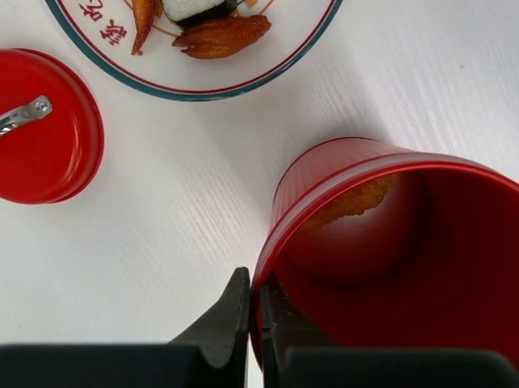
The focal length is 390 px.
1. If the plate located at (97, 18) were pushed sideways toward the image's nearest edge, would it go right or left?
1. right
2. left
2
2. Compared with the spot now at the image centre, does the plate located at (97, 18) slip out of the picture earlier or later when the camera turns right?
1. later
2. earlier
2
